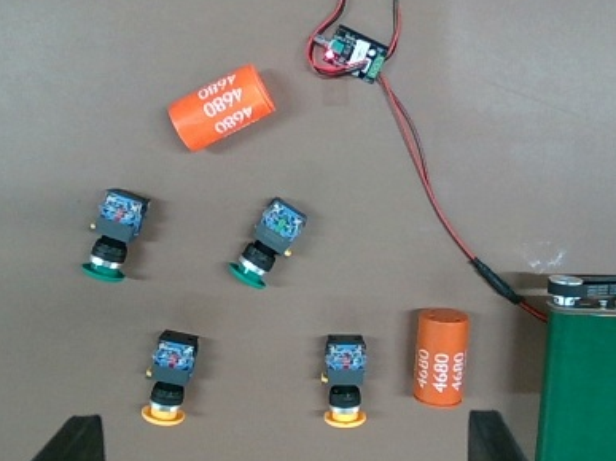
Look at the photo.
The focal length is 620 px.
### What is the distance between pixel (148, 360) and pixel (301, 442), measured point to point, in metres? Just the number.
0.166

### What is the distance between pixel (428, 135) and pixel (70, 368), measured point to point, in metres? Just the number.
0.397

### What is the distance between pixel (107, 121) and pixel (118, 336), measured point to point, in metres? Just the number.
0.199

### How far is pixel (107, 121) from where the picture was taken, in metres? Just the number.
0.555

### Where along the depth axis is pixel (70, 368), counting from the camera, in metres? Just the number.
0.593

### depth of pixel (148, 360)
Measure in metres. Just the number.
0.592

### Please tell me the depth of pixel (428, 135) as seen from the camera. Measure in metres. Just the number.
0.554

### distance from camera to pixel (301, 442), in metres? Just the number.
0.605

